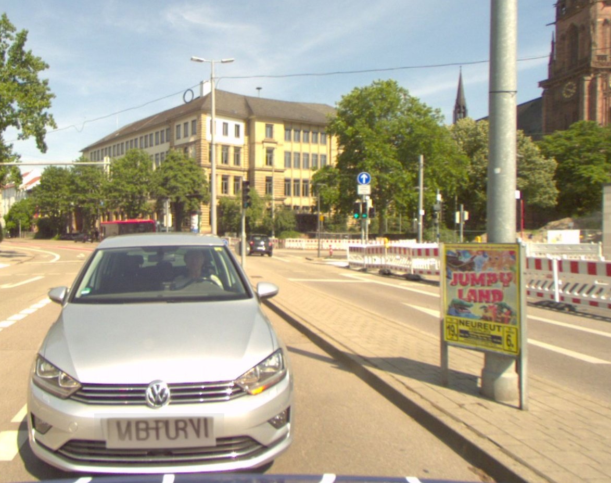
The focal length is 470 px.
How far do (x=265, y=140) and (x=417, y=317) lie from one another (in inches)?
2609

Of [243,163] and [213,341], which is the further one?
[243,163]

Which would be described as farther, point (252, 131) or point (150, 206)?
point (252, 131)

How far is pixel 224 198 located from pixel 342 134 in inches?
707

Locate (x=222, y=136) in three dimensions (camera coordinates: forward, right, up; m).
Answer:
(70.11, -12.89, 15.81)

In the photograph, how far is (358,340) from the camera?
711cm

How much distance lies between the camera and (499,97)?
409 cm

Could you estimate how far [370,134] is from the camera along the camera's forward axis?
199 feet

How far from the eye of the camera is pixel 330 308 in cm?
974

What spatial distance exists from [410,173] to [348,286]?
4519 centimetres

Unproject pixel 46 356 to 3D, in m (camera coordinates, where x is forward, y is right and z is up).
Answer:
(2.81, -1.71, -0.77)

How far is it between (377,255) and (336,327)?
13.2 m

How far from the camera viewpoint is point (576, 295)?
16.8 meters

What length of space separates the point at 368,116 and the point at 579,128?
4052 centimetres

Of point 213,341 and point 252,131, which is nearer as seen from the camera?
point 213,341

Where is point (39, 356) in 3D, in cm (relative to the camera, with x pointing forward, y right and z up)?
(283, -177, -78)

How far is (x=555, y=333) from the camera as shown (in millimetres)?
9390

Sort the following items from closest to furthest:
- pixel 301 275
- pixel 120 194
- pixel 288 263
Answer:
pixel 301 275 → pixel 288 263 → pixel 120 194

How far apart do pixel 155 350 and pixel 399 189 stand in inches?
2324

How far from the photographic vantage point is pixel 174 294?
4.98 metres

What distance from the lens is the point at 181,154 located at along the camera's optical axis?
70629 millimetres

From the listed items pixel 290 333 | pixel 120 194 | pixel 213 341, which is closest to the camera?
pixel 213 341

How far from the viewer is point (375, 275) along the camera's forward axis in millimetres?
20975
